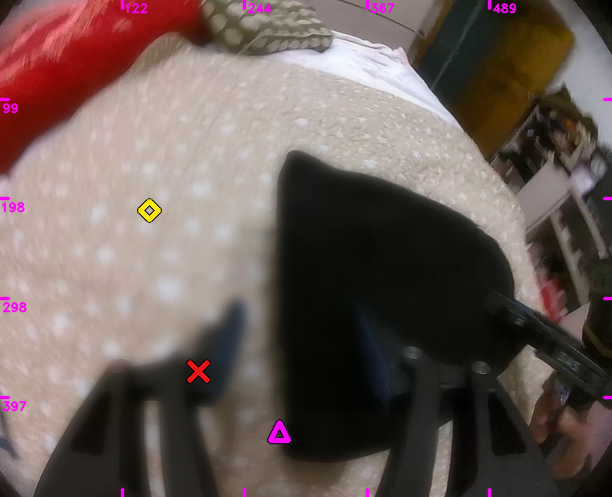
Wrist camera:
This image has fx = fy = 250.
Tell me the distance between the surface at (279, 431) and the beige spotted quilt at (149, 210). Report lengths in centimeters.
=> approximately 18.5cm
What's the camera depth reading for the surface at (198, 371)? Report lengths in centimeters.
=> approximately 6.9cm
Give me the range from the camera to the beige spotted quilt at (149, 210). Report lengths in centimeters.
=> approximately 16.6cm
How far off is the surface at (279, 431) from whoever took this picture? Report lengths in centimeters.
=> approximately 11.8cm
